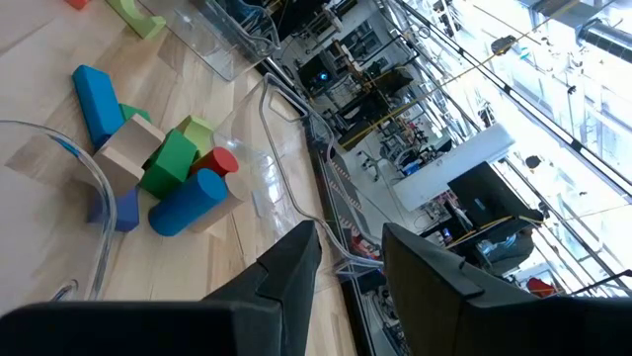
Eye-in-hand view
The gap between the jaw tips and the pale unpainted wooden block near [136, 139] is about 21 centimetres.
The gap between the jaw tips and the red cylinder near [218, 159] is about 21 centimetres.
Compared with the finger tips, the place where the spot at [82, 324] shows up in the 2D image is lower.
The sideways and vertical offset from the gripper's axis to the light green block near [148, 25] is 23 centimetres left and 10 centimetres up.
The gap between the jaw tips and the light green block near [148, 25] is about 43 centimetres.
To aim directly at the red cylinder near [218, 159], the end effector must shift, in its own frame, down.
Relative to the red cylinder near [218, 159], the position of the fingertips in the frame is lower.
